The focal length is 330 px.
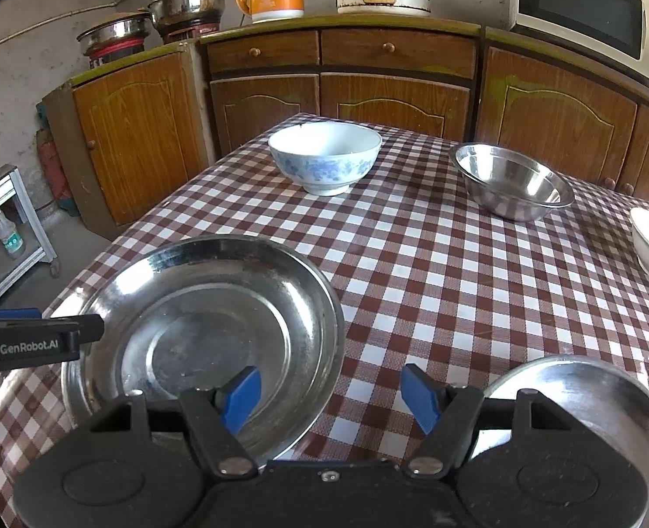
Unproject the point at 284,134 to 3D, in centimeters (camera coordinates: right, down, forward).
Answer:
(-4.9, -16.1, 37.8)

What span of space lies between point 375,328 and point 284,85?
764 mm

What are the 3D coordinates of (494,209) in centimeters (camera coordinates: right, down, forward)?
(19.5, -6.7, 33.7)

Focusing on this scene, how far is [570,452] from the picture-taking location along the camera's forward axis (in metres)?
0.045

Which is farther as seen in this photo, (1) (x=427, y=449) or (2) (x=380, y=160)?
(2) (x=380, y=160)

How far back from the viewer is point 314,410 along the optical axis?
0.164 m

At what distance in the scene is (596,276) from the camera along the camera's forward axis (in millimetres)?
264

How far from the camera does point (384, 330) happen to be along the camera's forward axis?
0.763ft

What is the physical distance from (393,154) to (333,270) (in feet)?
0.900

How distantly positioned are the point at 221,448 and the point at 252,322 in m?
0.185

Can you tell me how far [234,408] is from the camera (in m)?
0.090

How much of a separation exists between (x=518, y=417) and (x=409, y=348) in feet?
0.515

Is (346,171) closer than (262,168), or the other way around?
(346,171)

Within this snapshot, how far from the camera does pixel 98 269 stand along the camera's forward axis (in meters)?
0.281

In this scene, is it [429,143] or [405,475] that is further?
[429,143]

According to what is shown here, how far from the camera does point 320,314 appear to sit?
0.726 feet

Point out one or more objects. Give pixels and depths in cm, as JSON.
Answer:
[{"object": "table", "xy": [416, 270], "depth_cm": 27.9}, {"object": "large steel plate", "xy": [206, 318], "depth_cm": 24.2}]

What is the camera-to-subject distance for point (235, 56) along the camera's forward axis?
768mm
